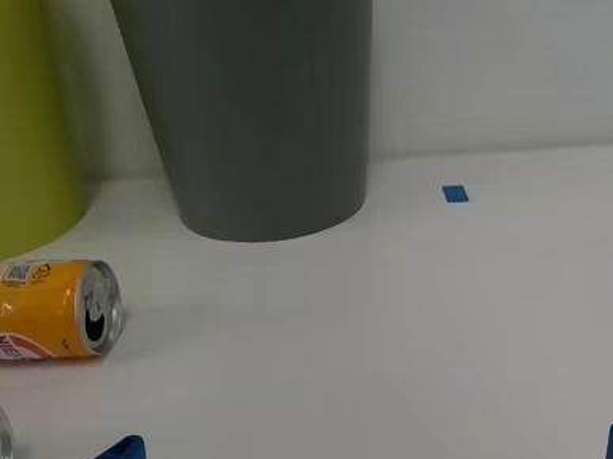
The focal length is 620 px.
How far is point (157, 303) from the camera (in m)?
0.40
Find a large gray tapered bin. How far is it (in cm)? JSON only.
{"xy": [249, 49], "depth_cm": 39.0}
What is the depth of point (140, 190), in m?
0.58
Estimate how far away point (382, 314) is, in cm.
37.3
